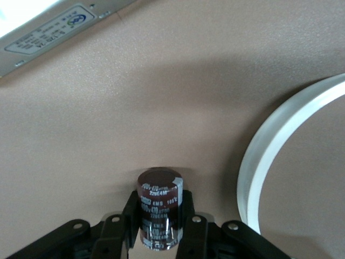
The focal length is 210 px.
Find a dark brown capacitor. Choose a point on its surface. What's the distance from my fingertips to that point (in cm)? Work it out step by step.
Where the fingertips would meet: at (160, 210), depth ≈ 16.4 cm
Dark brown capacitor: at (159, 197), depth ≈ 12.5 cm
Forward = object depth − fingertip depth = 12.5 − 16.4 = -3.9 cm
Right of the fingertips ≈ 0.2 cm
Down from the fingertips ≈ -2.3 cm
Total distance = √(forward² + right² + down²) = √((-3.9)² + 0.2² + (-2.3)²) = 4.5 cm
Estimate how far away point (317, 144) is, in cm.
14.6
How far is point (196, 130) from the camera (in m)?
0.15
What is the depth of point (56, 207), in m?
0.16
